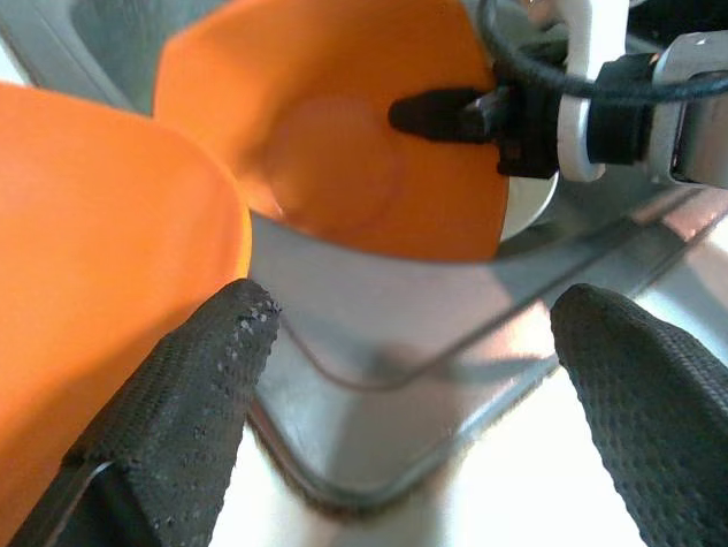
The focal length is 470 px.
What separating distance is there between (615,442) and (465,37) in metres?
0.204

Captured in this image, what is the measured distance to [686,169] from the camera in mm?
185

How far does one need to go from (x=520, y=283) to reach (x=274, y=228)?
89mm

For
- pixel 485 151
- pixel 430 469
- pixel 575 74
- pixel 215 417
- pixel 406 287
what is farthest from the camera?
pixel 485 151

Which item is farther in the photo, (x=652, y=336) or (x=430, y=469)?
(x=430, y=469)

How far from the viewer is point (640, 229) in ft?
0.678

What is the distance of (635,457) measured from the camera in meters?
0.072

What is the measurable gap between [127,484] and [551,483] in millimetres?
108

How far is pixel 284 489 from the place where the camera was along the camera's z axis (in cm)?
10.7

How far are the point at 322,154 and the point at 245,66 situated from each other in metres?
0.066

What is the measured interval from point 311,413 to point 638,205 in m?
0.202

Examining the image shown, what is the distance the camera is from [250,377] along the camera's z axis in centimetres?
8.6

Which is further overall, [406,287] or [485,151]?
[485,151]

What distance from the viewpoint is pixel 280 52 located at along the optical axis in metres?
0.261

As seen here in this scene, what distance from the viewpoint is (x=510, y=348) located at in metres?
0.142

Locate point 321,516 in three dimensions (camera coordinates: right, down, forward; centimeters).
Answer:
(-1.0, 5.5, 10.5)

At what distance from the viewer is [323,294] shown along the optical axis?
14.6cm

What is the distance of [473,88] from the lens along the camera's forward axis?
0.757ft

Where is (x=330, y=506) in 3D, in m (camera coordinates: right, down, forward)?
(-0.008, 0.053, 0.106)

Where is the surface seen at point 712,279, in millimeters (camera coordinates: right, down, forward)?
(152, 3, 201)

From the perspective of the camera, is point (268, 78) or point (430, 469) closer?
point (430, 469)

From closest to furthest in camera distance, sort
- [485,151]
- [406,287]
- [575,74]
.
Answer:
[406,287] < [575,74] < [485,151]

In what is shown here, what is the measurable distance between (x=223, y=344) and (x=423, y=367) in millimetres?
70
